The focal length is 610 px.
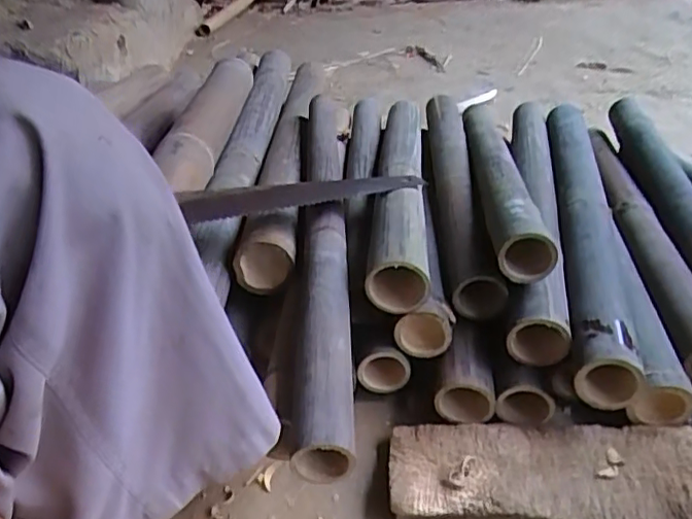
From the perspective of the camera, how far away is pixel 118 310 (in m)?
0.300

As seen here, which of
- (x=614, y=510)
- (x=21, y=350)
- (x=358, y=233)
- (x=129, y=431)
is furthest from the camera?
(x=358, y=233)

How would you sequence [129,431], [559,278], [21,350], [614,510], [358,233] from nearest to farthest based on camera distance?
[21,350] → [129,431] → [614,510] → [559,278] → [358,233]

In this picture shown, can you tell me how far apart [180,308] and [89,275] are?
6.8 cm

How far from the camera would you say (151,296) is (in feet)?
1.026

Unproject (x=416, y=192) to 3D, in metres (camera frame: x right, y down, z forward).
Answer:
(0.084, -0.081, 0.738)

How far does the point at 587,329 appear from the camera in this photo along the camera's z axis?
0.572 metres

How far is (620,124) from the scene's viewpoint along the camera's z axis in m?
0.953

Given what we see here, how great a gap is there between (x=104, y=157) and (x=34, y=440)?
135 millimetres

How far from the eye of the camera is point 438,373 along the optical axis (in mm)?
647

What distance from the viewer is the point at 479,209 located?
2.276 ft

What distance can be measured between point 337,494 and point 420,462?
0.285 ft

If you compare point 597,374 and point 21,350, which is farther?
point 597,374

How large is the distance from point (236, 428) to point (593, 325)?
35.2 cm

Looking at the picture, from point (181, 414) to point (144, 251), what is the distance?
0.118 m

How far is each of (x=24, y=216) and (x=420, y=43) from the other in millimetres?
1214

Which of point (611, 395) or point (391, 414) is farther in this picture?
point (391, 414)

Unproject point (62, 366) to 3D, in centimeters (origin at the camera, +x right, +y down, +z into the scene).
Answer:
(-13.4, 5.0, 28.3)

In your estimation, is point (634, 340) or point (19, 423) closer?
point (19, 423)

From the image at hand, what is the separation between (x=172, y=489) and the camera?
38.0cm

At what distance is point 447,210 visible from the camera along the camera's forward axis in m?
0.743

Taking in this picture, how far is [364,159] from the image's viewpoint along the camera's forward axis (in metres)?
0.963

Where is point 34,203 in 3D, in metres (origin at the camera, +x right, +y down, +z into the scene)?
(-0.123, -0.022, 0.237)
